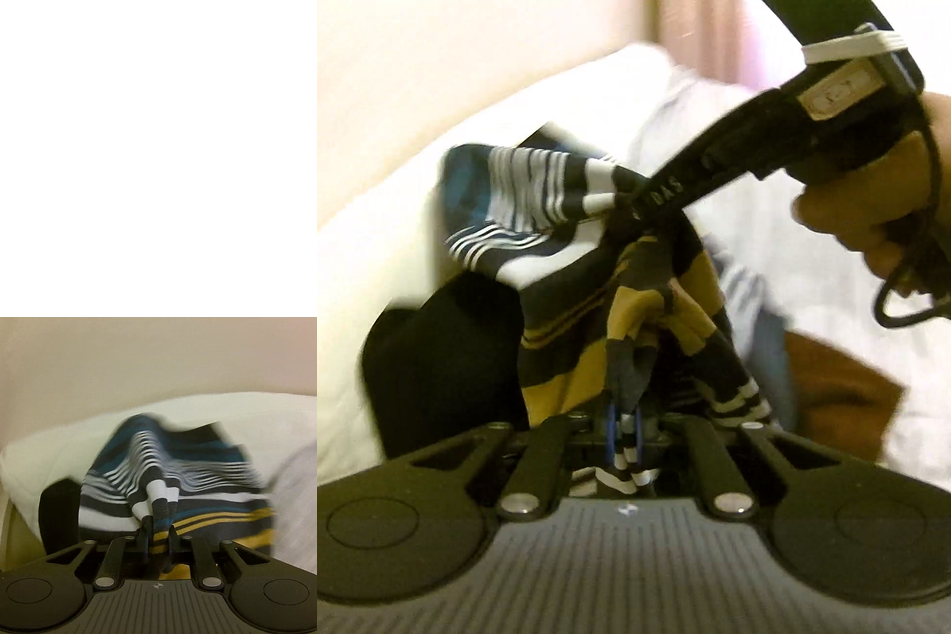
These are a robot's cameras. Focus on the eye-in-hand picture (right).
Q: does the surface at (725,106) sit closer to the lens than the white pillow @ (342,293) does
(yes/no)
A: No.
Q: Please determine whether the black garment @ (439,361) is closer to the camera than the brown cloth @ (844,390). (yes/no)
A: Yes.
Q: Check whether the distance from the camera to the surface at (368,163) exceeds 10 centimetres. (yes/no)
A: Yes.
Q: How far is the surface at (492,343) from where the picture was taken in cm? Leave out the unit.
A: 20.9
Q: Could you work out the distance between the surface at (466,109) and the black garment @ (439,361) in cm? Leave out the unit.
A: 38.6
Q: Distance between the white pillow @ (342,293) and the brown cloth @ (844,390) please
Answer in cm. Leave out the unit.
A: 49.0
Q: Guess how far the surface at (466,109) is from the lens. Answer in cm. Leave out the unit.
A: 40.3
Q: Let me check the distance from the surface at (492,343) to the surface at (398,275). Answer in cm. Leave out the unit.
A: 11.0
